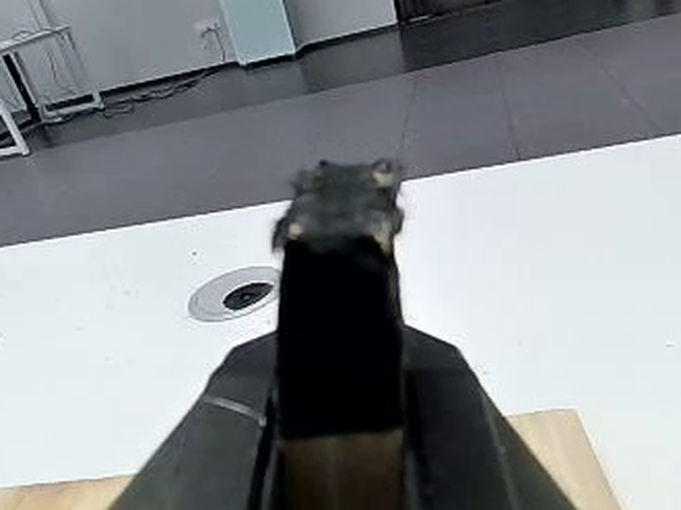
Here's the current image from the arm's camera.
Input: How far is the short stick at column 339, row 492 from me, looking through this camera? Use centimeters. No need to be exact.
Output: 7 centimetres
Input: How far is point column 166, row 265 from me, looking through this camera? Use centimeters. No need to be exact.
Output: 42 centimetres
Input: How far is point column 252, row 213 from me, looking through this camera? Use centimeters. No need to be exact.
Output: 47 centimetres
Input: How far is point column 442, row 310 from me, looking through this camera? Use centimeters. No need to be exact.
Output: 29 centimetres
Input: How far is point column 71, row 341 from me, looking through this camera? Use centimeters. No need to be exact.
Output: 36 centimetres
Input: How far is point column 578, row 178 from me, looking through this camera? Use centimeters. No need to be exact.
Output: 39 centimetres
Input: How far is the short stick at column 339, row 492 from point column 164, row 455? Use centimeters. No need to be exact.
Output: 2 centimetres
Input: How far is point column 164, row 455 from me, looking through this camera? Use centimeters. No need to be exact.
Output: 7 centimetres
